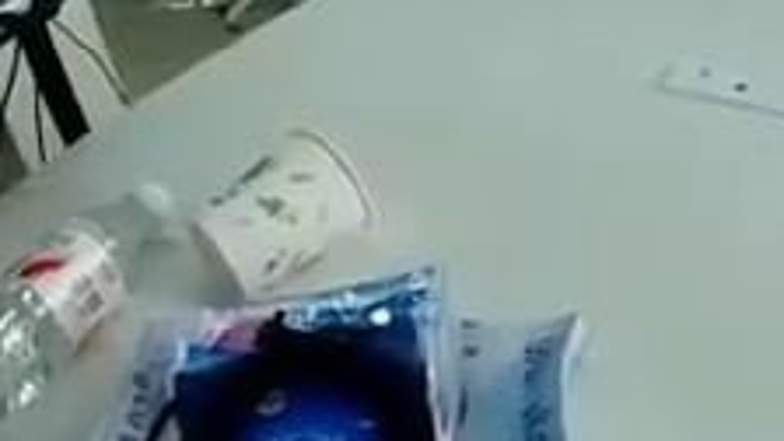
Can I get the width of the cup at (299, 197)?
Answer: 5.7 cm.
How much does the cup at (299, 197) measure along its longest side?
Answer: 8.5 cm.
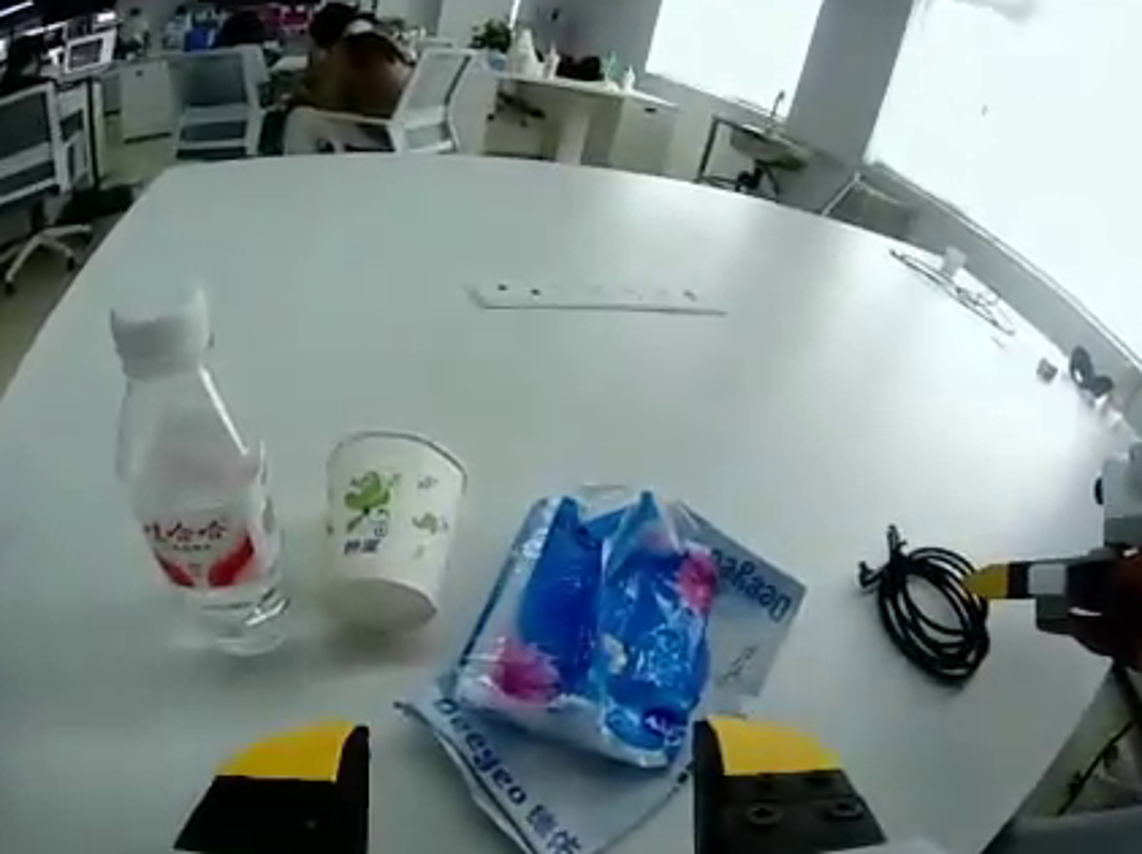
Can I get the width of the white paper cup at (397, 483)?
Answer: 5.7 cm.
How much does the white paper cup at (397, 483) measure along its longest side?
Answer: 9.3 cm.
